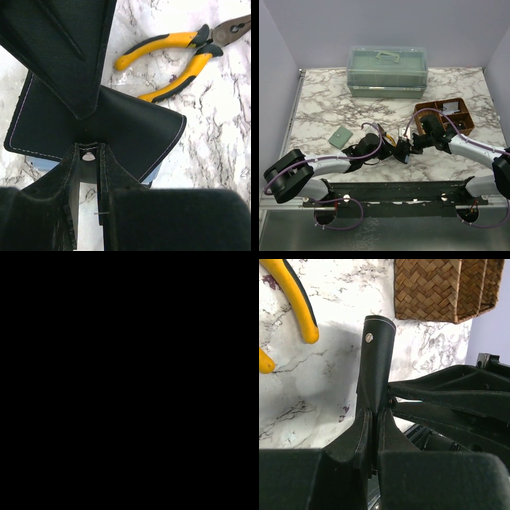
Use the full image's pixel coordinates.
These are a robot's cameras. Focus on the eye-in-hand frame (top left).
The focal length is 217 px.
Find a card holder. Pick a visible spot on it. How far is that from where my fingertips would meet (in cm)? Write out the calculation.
Where the fingertips would meet: pixel (93, 150), depth ≈ 14.9 cm
Card holder: pixel (133, 126), depth ≈ 14.1 cm
Ahead = object depth - fingertip depth = 14.1 - 14.9 = -0.8 cm
Right of the fingertips ≈ 2.6 cm
Down from the fingertips ≈ -1.7 cm
Distance = √(ahead² + right² + down²) = √((-0.8)² + 2.6² + (-1.7)²) = 3.2 cm
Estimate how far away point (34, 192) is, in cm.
7.2
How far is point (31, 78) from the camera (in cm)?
12.2
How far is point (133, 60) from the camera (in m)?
0.201
